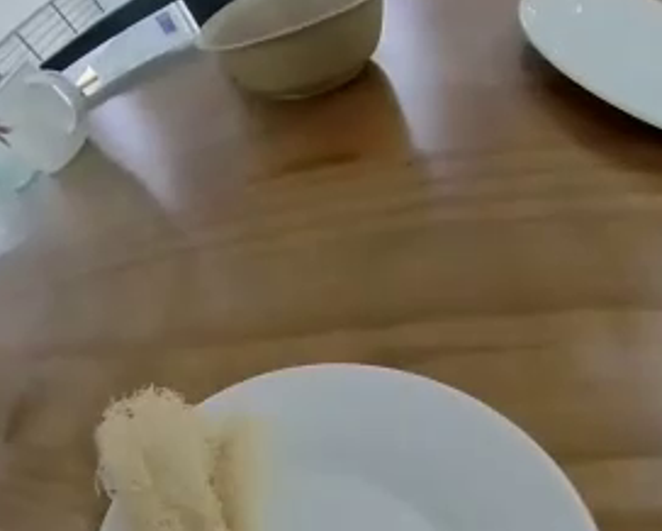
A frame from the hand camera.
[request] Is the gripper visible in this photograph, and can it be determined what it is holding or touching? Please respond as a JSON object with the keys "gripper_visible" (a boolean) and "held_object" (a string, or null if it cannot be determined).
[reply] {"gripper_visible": false, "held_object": null}
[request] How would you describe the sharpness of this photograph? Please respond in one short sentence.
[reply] The photograph is rather soft and blurry, with little fine detail.
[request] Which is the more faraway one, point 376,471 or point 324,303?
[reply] Point 324,303
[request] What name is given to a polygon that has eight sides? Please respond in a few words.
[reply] An octagon
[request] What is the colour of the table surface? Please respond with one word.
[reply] Brown
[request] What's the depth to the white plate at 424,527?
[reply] Approximately 8.3 cm
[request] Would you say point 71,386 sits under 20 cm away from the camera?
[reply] Yes
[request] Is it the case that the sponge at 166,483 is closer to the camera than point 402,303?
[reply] Yes
